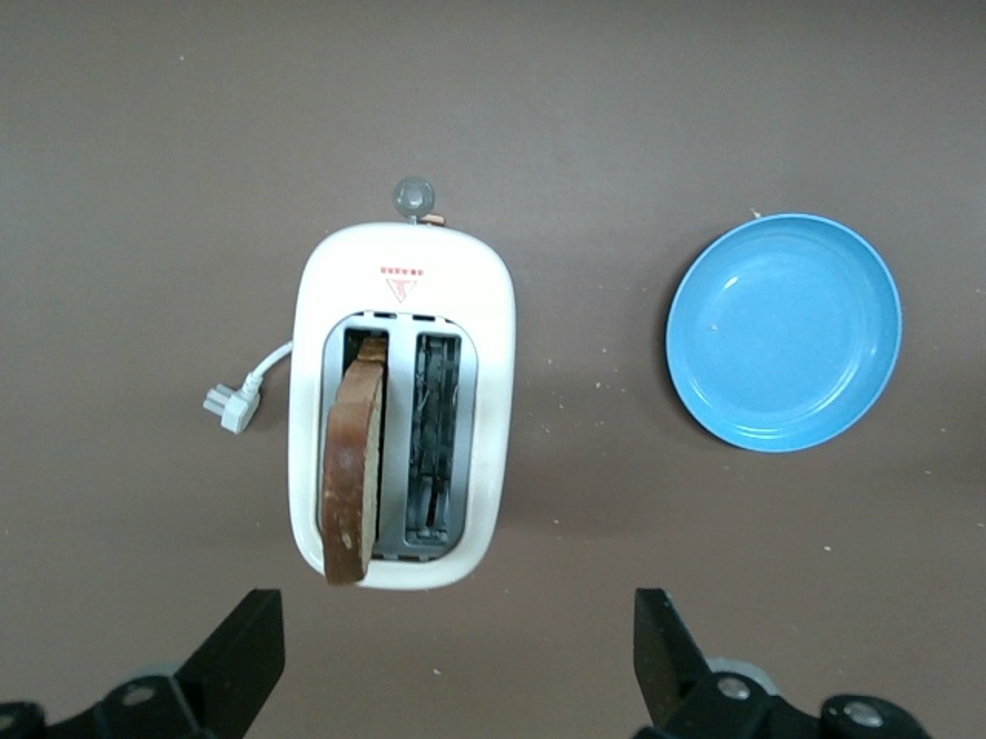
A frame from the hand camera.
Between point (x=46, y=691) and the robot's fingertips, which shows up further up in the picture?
The robot's fingertips.
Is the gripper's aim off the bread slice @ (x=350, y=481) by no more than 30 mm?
No.
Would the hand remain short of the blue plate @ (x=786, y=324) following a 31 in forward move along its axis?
No.
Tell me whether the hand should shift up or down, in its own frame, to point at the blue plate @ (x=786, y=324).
up
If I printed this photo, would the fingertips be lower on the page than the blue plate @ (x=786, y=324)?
Yes.
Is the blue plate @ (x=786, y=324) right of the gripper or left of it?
right
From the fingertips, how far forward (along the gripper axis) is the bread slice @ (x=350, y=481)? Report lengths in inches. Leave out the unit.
4.3
